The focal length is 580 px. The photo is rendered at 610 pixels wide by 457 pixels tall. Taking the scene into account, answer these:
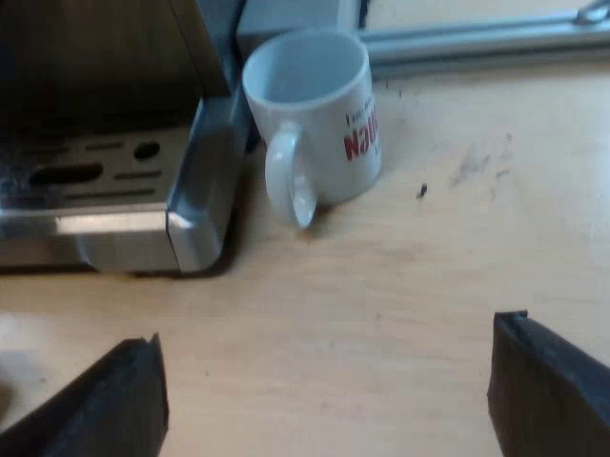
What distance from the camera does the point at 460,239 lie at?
37.6cm

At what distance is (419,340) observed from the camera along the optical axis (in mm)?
337

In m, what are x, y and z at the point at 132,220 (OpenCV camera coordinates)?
(-0.113, -0.012, 0.367)

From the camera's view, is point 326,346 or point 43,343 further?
point 43,343

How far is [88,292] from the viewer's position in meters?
0.411

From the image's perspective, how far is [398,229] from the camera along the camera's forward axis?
15.40 inches

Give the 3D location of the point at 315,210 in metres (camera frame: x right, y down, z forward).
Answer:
(0.001, -0.020, 0.416)

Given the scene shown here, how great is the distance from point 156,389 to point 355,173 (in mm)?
306

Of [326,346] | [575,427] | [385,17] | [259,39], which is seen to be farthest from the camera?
[385,17]

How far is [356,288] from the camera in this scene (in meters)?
0.368

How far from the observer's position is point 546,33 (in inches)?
17.44

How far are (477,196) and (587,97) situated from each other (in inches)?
4.91

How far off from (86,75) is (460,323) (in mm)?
322

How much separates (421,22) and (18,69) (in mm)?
341

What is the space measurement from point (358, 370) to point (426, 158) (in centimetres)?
17.4

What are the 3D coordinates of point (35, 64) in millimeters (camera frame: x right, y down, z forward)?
(-205, -129, 434)

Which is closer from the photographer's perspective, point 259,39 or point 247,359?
point 247,359

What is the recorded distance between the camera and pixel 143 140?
414 mm

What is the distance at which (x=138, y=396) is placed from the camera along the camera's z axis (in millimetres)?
97

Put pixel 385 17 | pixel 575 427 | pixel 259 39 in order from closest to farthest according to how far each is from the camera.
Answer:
pixel 575 427 < pixel 259 39 < pixel 385 17

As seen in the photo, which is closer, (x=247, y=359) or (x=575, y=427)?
(x=575, y=427)

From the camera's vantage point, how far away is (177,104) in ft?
1.422

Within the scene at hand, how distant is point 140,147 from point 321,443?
23.7 cm
